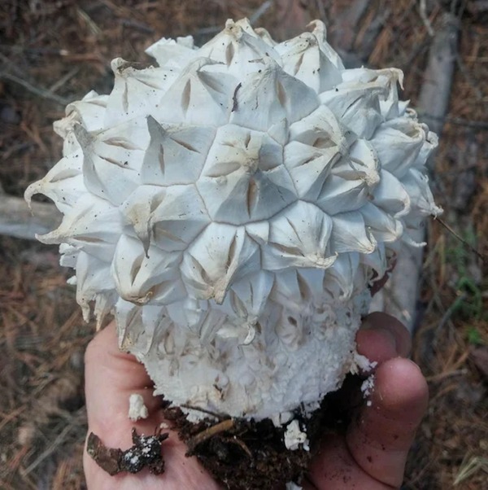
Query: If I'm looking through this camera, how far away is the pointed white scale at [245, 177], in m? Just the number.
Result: 0.221
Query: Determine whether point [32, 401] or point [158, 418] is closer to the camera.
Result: point [158, 418]
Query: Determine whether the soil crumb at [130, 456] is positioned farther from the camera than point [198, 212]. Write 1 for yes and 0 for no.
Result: 1
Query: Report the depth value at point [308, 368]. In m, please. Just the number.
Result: 0.276
